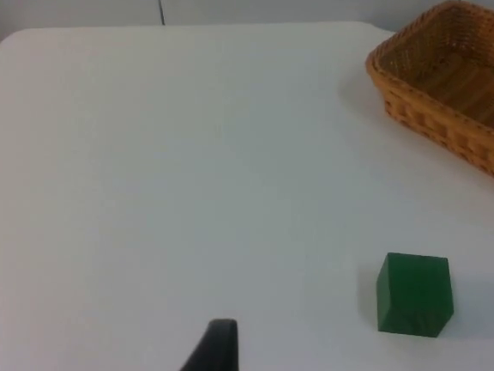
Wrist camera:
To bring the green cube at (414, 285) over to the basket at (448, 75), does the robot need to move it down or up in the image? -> up
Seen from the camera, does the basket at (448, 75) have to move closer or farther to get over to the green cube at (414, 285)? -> closer
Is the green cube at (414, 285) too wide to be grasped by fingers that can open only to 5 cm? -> yes
